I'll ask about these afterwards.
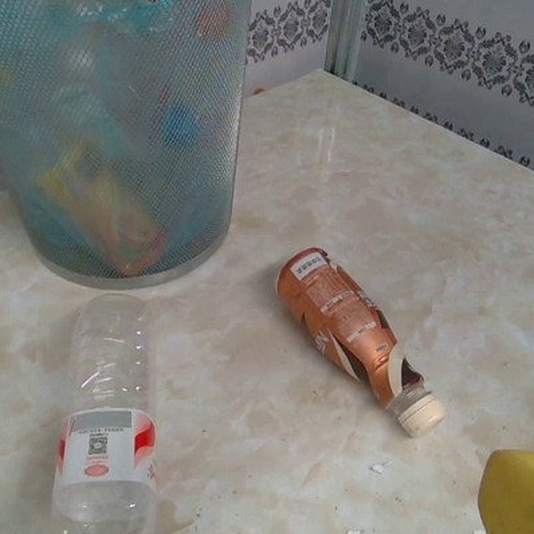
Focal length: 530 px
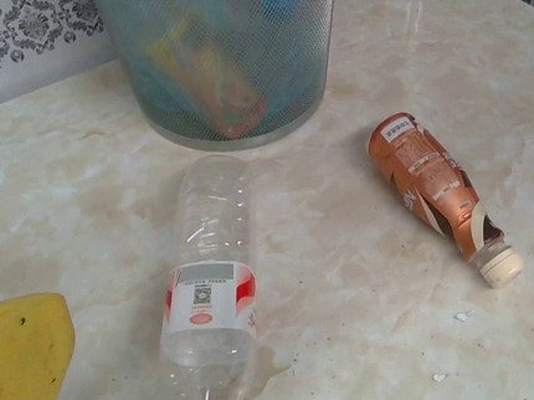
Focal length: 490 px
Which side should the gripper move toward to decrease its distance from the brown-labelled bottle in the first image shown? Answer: Right.
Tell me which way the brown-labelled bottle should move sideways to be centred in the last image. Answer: Left.
